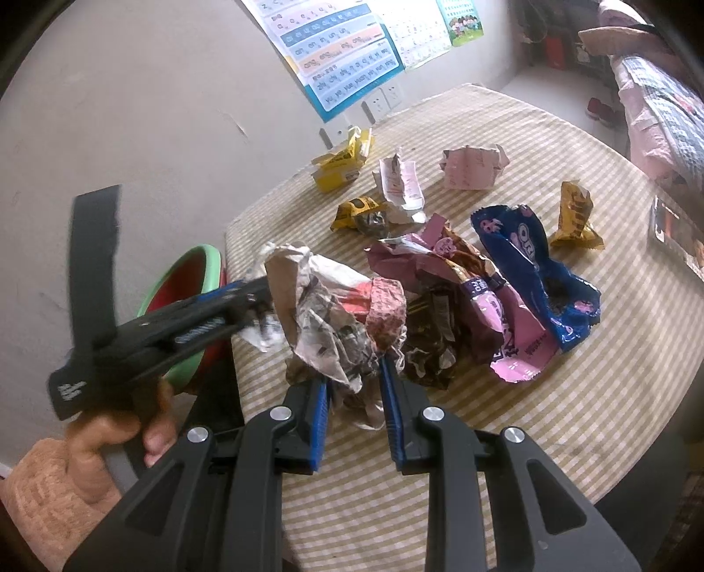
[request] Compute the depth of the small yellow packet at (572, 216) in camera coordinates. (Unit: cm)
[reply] 15.9 cm.
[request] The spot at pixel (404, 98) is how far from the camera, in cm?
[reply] 73.8 cm.
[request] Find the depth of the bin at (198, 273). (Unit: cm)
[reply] 42.1 cm.
